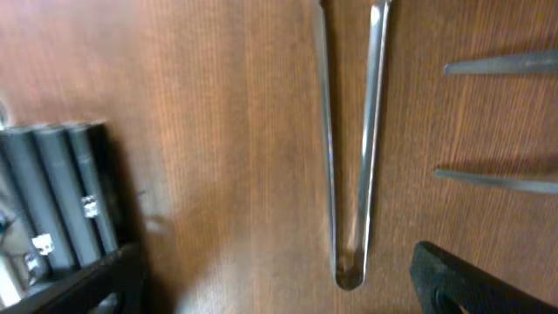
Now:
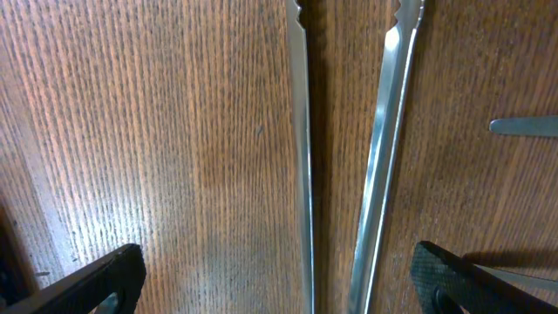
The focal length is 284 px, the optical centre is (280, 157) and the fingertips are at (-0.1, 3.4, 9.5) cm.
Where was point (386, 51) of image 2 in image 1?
[371, 25]
